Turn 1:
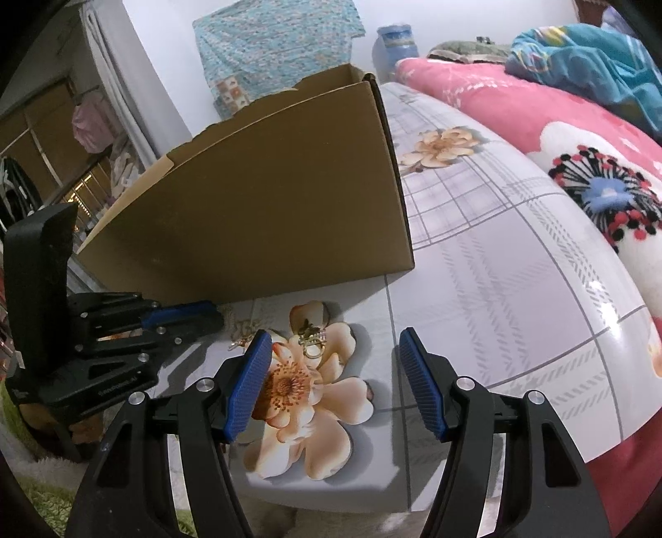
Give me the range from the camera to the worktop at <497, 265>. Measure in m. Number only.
0.142
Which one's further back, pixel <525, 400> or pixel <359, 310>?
pixel <359, 310>
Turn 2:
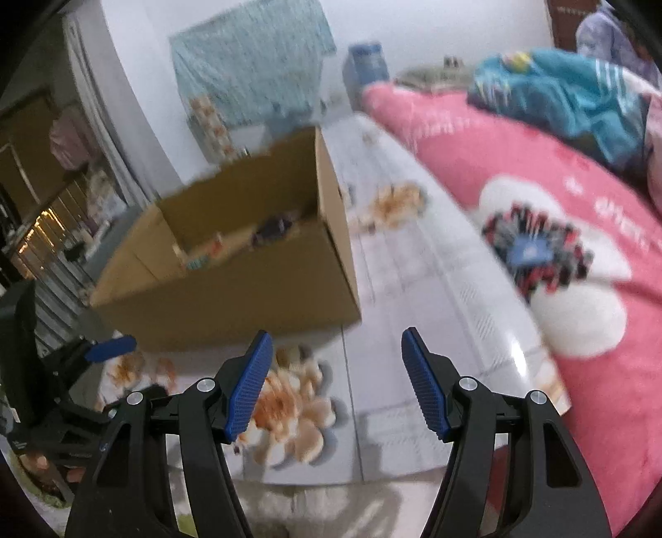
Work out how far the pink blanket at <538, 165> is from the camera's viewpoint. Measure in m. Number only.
0.244
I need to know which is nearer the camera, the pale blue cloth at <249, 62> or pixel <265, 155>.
pixel <265, 155>
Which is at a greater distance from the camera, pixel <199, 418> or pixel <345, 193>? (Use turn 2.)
pixel <345, 193>
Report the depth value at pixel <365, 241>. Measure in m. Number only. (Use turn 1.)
0.147
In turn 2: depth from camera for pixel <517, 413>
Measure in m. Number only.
0.060
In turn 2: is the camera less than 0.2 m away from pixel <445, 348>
Yes.
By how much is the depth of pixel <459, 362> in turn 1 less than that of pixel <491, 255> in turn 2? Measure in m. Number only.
0.084
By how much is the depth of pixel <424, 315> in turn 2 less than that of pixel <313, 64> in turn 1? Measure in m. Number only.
1.291
